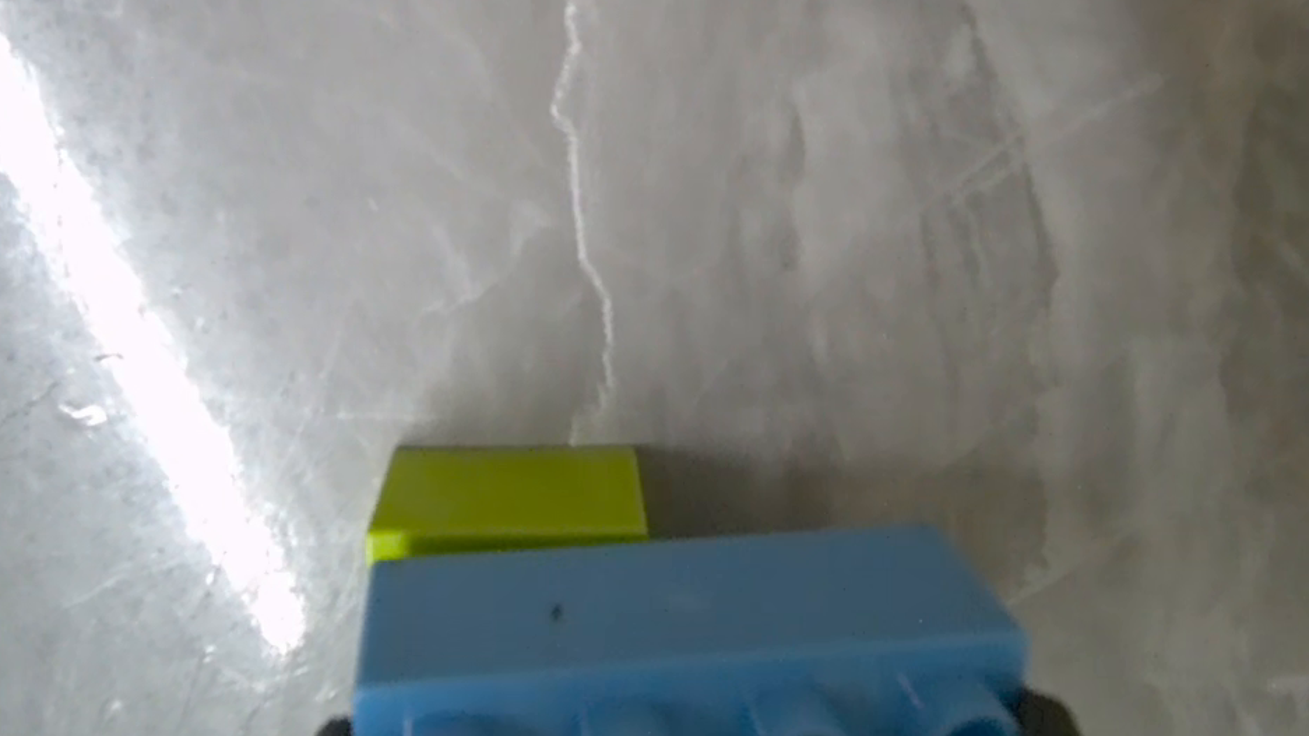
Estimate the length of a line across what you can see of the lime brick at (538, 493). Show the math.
Physical size ≈ 3.2 cm
Edges: (376, 506), (641, 485)
Size in pixels = √((641 − 376)² + (506 − 485)²) = 266 px
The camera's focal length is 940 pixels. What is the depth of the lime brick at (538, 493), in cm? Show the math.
Depth = focal length × physical size / size in pixels = 940 × 3.2 / 266 = 11.3 cm
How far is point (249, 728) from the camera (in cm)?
13.3
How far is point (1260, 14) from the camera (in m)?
0.112
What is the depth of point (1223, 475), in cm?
12.7
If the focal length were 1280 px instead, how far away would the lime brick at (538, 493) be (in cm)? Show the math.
Depth = focal length × physical size / size in pixels = 1280 × 3.2 / 266 = 15.4 cm
